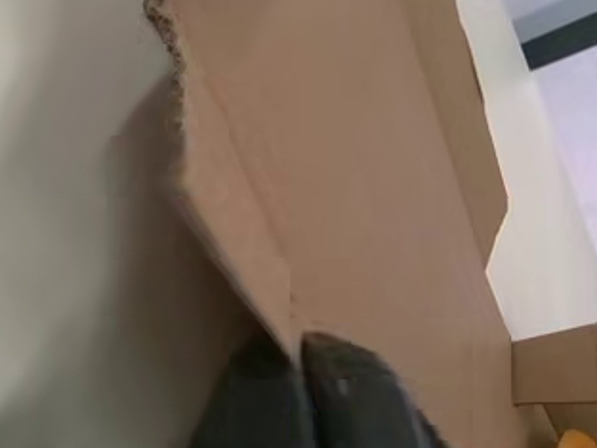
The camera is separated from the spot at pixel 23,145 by 3.6 inches.
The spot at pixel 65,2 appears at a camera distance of 4.2 inches.
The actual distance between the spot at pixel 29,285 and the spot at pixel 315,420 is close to 1.4 inches.
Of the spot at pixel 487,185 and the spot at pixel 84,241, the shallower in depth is the spot at pixel 84,241.
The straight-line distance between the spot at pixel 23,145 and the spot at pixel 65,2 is 1.1 inches.
